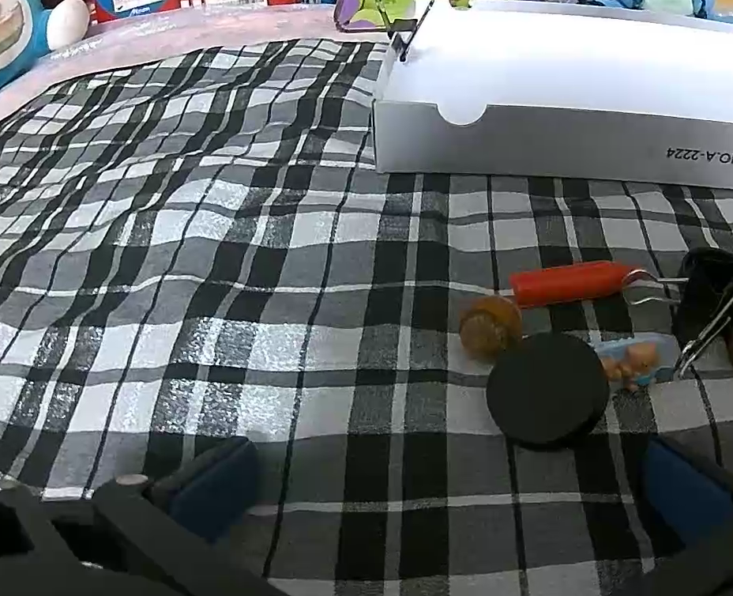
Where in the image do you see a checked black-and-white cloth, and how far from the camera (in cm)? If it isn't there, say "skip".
(182,279), 21.1cm
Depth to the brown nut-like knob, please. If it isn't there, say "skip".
17.3cm.
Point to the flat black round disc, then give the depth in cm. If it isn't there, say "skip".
(549,387), 14.7cm
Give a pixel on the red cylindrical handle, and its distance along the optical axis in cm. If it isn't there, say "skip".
(566,283), 19.0cm
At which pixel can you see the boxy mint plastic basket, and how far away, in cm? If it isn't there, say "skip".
skip
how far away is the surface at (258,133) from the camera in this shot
30.6cm.
